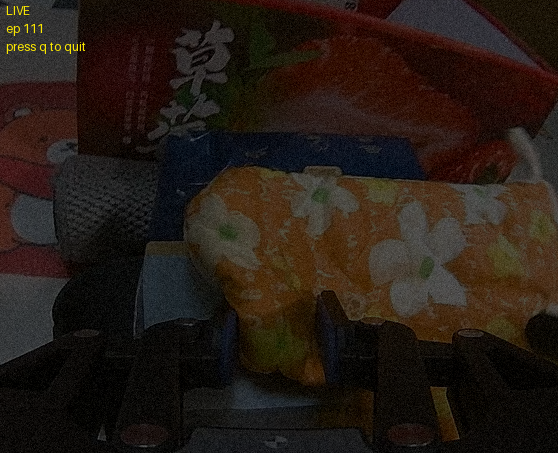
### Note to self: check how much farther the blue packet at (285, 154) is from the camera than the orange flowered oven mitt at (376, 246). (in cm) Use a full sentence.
Behind the orange flowered oven mitt at (376, 246), at a greater camera distance, sits the blue packet at (285, 154), by 4.1 centimeters.

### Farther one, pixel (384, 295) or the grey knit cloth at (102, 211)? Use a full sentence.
In terms of distance to the camera, between pixel (384, 295) and the grey knit cloth at (102, 211) the larger belongs to the grey knit cloth at (102, 211).

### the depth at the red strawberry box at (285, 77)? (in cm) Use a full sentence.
Measured from the camera, the red strawberry box at (285, 77) is 21.4 centimeters away.

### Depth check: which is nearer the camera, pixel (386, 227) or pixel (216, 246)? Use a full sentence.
Checking pixel (386, 227) against pixel (216, 246), the one with less depth is pixel (216, 246).

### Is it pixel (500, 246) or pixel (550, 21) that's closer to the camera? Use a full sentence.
In this photo, of pixel (500, 246) and pixel (550, 21), the one closer to the camera is pixel (500, 246).

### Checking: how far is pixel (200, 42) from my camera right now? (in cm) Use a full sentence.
The estimated depth of pixel (200, 42) from the camera is 19.2 centimeters.

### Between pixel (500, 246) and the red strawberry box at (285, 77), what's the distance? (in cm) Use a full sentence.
A string stretched from pixel (500, 246) to the red strawberry box at (285, 77) would measure 12.8 centimeters.

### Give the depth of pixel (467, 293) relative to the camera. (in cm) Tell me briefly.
The camera sees pixel (467, 293) at a depth of 16.8 centimeters.

